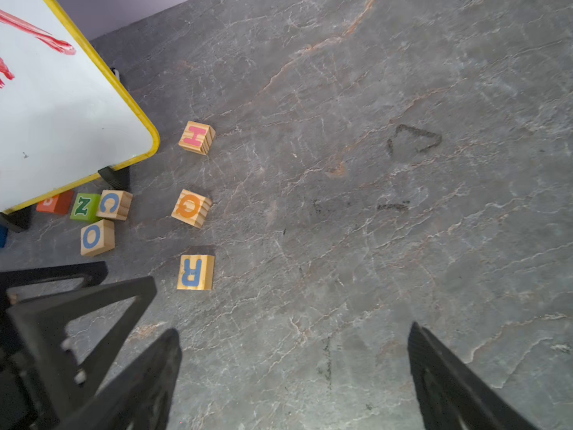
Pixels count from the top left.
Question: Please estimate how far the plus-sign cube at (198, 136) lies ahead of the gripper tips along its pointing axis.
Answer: 227 mm

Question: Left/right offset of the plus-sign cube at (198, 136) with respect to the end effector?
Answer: left: 108 mm

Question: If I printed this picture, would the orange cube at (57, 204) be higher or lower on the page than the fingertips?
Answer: higher

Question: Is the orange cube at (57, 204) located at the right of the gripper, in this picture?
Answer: no

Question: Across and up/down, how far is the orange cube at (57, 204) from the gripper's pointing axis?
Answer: left: 284 mm, then down: 62 mm

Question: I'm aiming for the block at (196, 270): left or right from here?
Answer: left

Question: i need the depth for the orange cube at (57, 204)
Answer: 314 mm

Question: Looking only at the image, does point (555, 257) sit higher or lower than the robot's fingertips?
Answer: higher

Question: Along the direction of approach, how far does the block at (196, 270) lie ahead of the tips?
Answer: 131 mm

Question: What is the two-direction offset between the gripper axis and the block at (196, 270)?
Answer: left: 94 mm, then down: 84 mm

